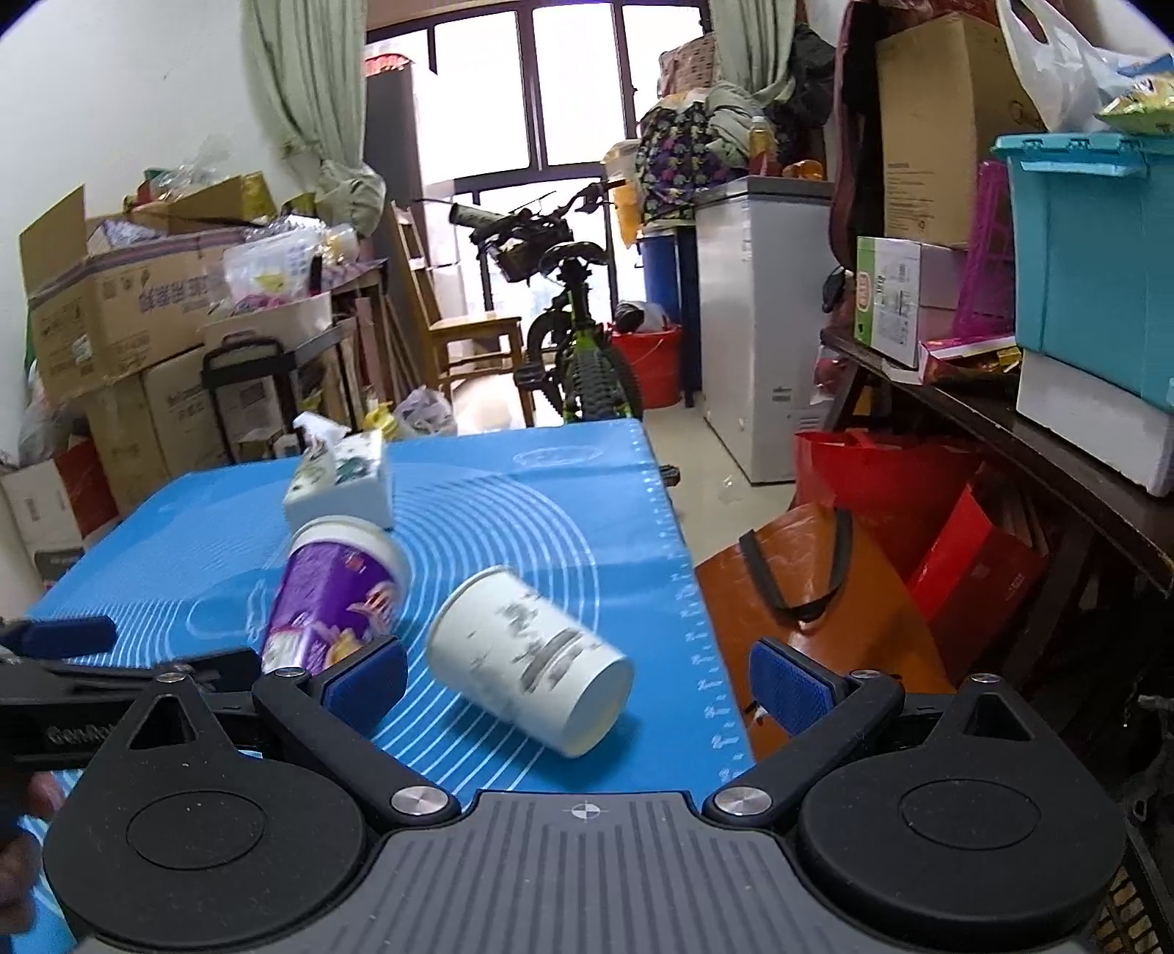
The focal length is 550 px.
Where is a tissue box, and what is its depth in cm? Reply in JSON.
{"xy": [344, 478], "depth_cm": 41.1}
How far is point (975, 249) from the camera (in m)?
0.532
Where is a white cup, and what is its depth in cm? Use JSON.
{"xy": [503, 643], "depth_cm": 22.2}
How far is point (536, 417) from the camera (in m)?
2.013
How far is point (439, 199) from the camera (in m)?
2.173
